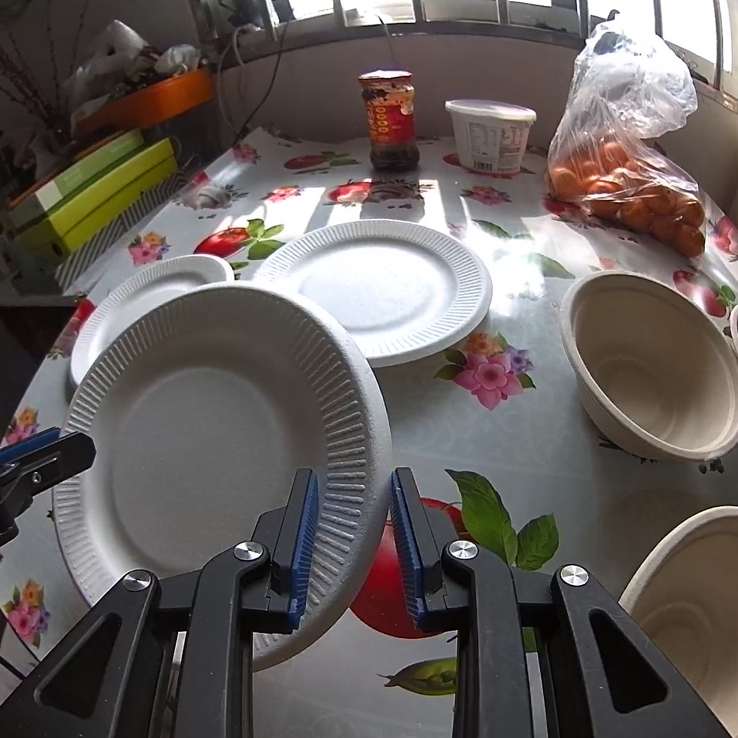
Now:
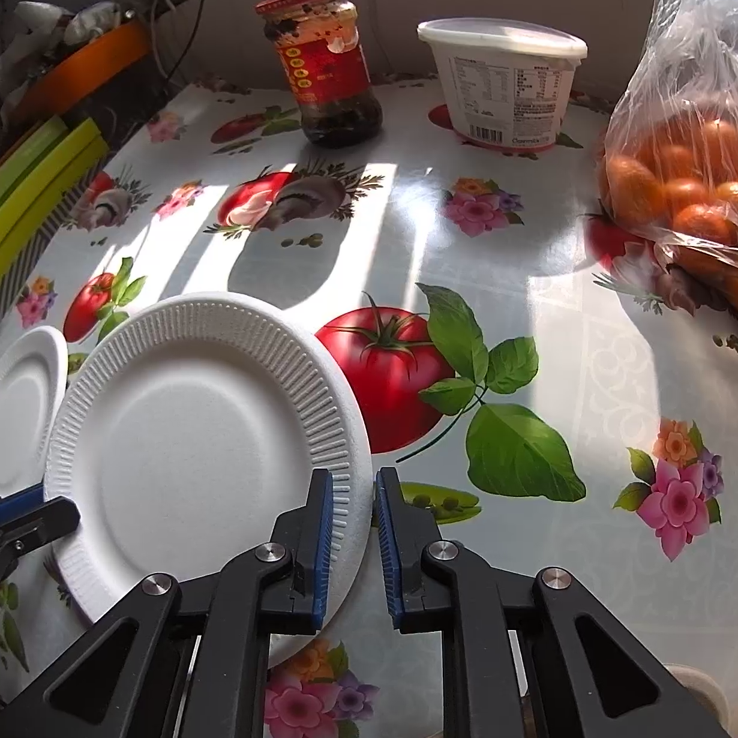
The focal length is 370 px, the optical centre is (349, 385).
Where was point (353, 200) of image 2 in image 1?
[420, 193]
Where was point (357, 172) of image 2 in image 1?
[415, 182]
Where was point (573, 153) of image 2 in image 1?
[530, 176]
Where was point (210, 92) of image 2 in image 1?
[271, 137]
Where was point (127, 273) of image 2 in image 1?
[260, 225]
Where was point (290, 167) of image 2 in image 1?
[369, 180]
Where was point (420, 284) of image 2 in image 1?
[472, 220]
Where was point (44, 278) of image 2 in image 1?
[155, 233]
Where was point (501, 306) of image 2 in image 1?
[512, 226]
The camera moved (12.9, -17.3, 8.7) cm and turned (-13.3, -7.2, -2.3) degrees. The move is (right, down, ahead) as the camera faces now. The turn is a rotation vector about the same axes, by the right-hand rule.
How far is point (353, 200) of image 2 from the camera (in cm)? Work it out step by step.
Same point in image 1: (420, 193)
Lens distortion: too large to triangulate
Depth ≈ 20.9 cm
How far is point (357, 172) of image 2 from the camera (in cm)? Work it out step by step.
Same point in image 1: (415, 182)
Lens distortion: too large to triangulate
Depth ≈ 22.4 cm
